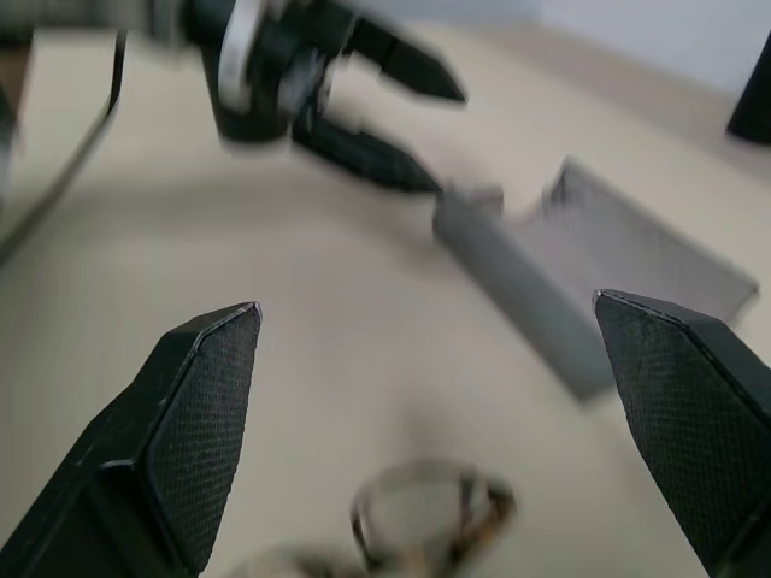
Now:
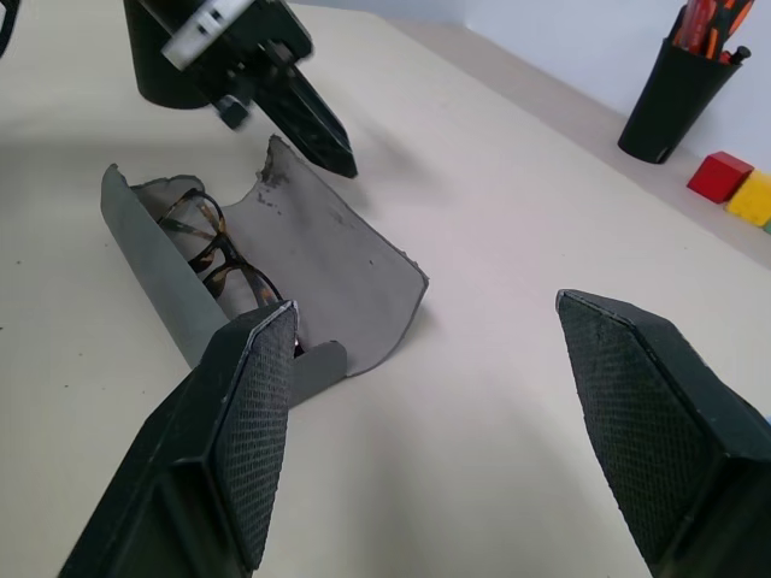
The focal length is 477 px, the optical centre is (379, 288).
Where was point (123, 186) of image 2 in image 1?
moved
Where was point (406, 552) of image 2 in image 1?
out of view
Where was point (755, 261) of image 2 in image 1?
out of view
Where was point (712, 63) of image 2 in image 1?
out of view
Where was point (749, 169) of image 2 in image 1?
out of view
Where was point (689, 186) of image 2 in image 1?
out of view
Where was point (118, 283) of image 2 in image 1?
hidden
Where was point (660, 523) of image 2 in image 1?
on the gripper
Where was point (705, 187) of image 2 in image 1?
out of view
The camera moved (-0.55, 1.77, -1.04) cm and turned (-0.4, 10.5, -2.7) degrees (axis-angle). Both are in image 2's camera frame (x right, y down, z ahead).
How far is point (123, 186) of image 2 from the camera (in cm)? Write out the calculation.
Match in image 1: it moved, so can't triangulate
Depth ≈ 22.8 cm
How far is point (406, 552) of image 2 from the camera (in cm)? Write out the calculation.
Match in image 1: out of view, so can't triangulate
Depth ≈ 16.1 cm
